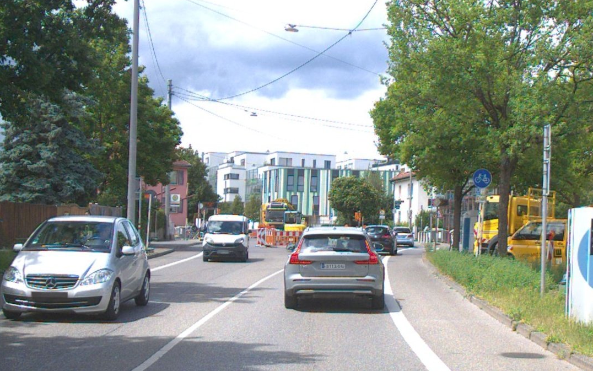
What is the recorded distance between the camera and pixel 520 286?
62.1ft

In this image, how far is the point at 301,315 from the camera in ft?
50.2

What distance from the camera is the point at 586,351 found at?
33.7 ft

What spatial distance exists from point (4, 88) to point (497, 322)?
1217cm

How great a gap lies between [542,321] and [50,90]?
40.9ft

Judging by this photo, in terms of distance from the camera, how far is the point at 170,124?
2135 inches

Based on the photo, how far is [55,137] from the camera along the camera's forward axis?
42720 millimetres

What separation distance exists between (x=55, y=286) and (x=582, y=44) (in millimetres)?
14072

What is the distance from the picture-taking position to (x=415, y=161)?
42.8 metres

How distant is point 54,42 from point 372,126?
1093 inches

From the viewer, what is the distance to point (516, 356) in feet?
34.6

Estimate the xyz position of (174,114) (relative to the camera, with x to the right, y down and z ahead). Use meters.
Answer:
(-7.60, -4.20, 55.94)

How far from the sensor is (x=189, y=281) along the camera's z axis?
23998 mm

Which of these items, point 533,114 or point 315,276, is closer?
point 315,276

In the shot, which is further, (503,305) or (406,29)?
(406,29)

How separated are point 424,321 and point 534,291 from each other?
2.70m

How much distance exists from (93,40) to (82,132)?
25.2 meters

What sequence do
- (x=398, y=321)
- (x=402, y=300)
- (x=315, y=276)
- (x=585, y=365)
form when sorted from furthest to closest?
1. (x=402, y=300)
2. (x=315, y=276)
3. (x=398, y=321)
4. (x=585, y=365)

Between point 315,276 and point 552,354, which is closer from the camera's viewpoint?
point 552,354

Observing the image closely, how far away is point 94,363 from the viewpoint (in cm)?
972

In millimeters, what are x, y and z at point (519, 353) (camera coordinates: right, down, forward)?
(2787, 1989, 11009)

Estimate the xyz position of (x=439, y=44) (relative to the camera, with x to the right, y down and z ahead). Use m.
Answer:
(4.05, -3.78, 25.33)

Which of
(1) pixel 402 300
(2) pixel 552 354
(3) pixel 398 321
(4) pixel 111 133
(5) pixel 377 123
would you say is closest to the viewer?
(2) pixel 552 354
